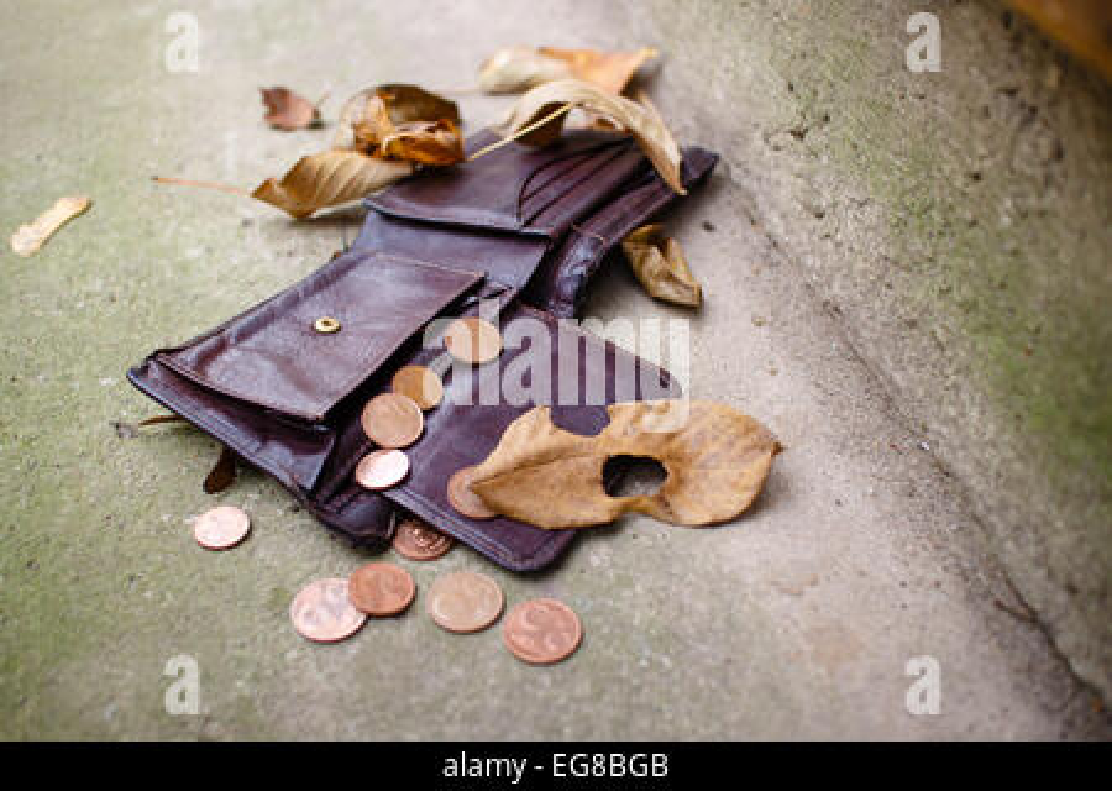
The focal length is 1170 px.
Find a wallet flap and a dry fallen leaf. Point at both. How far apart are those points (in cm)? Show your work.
Wallet flap: pixel (307, 347), depth ≈ 35.5 cm
Dry fallen leaf: pixel (633, 431), depth ≈ 33.8 cm
Gap across the image ≈ 10.1 cm
Depth gap = 35.5 − 33.8 = 1.7 cm
Total distance = √(gap across the image² + depth gap²) = √(10.1² + 1.7²) = 10.2 cm
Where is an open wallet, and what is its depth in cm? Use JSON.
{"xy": [391, 310], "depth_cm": 36.7}
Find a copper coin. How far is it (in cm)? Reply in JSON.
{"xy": [542, 631], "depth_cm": 30.8}
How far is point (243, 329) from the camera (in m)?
0.36
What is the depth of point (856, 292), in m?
0.38
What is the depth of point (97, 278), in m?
0.42
